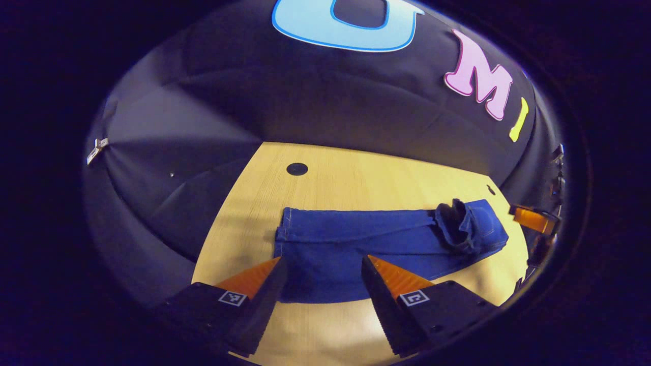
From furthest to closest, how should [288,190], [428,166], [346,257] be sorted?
[428,166] > [288,190] > [346,257]

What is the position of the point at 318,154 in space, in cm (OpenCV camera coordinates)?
(-2.0, -10.7, 46.9)

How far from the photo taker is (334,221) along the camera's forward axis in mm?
305

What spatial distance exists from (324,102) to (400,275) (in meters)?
0.392

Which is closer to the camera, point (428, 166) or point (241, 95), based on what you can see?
point (241, 95)

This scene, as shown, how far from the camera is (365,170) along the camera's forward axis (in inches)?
17.37

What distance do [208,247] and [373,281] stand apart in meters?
0.289

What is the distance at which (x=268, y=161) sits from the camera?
42.3 cm

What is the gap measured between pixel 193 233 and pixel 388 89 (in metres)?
0.612

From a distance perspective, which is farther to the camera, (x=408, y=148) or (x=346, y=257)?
(x=408, y=148)

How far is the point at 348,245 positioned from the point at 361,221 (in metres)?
0.067

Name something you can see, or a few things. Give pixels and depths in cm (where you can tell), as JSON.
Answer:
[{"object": "wooden table", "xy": [356, 173], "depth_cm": 42.7}, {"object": "waist", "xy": [470, 226]}, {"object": "cuffs", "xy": [285, 231], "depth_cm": 27.2}]

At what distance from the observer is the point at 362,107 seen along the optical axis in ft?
1.135

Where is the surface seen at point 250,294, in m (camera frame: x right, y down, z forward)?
(-0.047, 0.077, 0.073)

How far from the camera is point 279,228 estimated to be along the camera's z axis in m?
0.274

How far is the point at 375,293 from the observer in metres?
0.093

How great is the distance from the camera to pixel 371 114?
1.189ft

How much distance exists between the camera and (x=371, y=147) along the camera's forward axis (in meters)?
0.472
